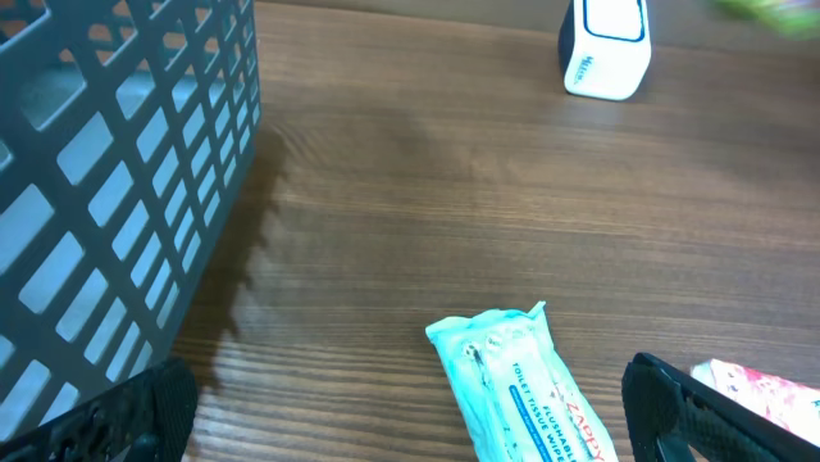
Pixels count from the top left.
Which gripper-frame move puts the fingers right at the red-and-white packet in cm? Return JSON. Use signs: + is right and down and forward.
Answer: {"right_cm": 22.8, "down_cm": 13.2, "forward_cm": 11.2}
